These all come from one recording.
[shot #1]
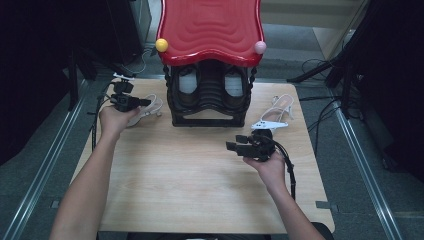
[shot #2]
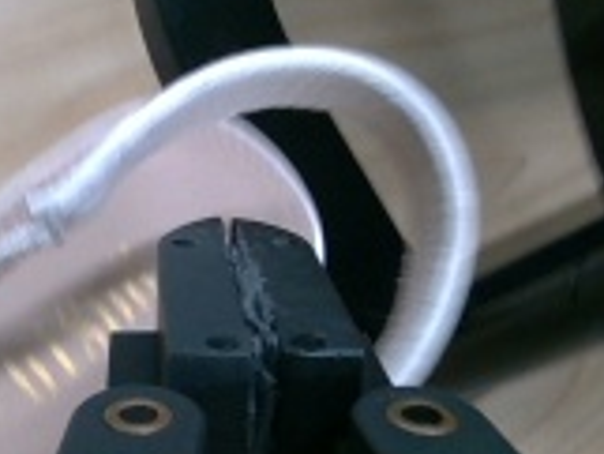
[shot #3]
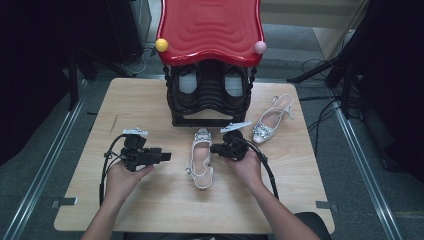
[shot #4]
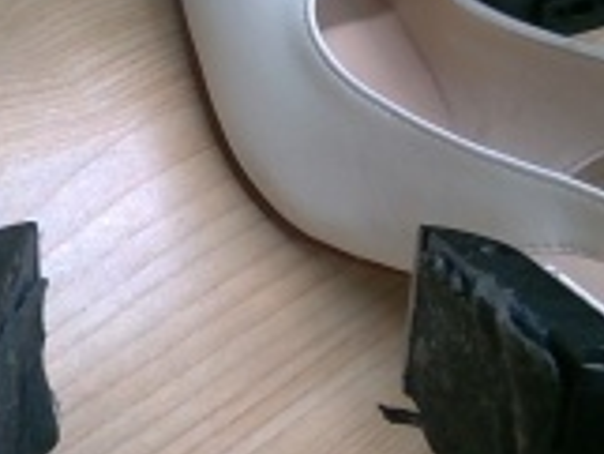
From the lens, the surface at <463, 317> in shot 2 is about 9 inches away.
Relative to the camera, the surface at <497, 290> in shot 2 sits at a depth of 9 inches.
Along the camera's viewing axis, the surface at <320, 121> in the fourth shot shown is 7 inches out.
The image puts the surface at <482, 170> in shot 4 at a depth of 7 inches.
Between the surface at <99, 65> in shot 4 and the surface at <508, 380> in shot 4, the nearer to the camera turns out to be the surface at <508, 380> in shot 4.
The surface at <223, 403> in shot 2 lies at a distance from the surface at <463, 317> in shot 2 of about 6 inches.
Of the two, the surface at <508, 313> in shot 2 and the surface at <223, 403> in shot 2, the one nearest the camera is the surface at <223, 403> in shot 2.
